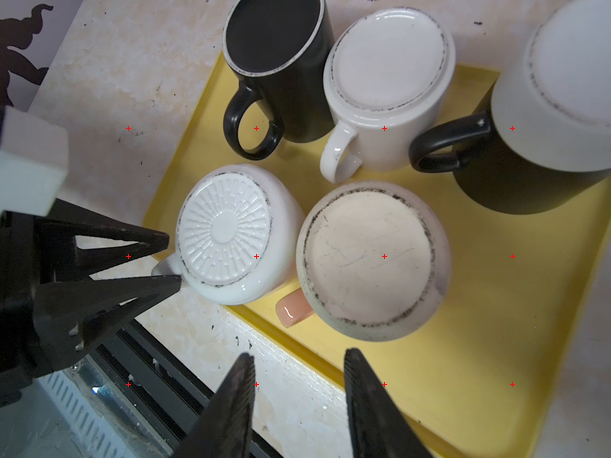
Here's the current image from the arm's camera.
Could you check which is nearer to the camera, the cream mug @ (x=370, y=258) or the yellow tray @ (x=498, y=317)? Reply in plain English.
Between the cream mug @ (x=370, y=258) and the yellow tray @ (x=498, y=317), the lens is nearest to the cream mug.

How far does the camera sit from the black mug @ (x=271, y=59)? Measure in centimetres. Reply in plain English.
Seen from the camera, the black mug @ (x=271, y=59) lies at a depth of 17.0 cm.

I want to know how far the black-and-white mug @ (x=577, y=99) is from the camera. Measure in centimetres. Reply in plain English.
Seen from the camera, the black-and-white mug @ (x=577, y=99) lies at a depth of 11.0 cm.

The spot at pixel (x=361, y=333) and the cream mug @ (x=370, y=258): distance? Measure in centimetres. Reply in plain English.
A straight line from the spot at pixel (x=361, y=333) to the cream mug @ (x=370, y=258) would be 3.6 cm long.

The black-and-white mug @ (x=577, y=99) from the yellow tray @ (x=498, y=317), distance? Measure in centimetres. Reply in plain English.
The direct distance between the black-and-white mug @ (x=577, y=99) and the yellow tray @ (x=498, y=317) works out to 13.9 cm.

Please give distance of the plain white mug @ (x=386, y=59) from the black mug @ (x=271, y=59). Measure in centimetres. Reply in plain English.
distance from the plain white mug @ (x=386, y=59) to the black mug @ (x=271, y=59) is roughly 7.6 cm

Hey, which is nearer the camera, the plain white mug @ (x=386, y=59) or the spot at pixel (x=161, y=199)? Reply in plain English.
Between the plain white mug @ (x=386, y=59) and the spot at pixel (x=161, y=199), the lens is nearest to the plain white mug @ (x=386, y=59).

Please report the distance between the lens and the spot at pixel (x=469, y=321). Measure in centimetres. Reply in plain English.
Seen from the camera, the spot at pixel (x=469, y=321) lies at a depth of 19.7 cm.

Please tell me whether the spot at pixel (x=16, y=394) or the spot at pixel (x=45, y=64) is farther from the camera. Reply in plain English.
Of the spot at pixel (x=16, y=394) and the spot at pixel (x=45, y=64), the camera is farther from the spot at pixel (x=45, y=64).

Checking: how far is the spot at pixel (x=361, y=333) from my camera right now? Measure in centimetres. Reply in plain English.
The camera's distance to the spot at pixel (x=361, y=333) comes out to 13.3 cm.

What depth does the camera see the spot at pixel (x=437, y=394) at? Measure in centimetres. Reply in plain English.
The range from the camera to the spot at pixel (x=437, y=394) is 19.6 cm.

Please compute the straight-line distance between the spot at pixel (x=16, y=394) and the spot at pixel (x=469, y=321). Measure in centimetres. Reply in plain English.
The spot at pixel (x=16, y=394) and the spot at pixel (x=469, y=321) are 28.5 cm apart.

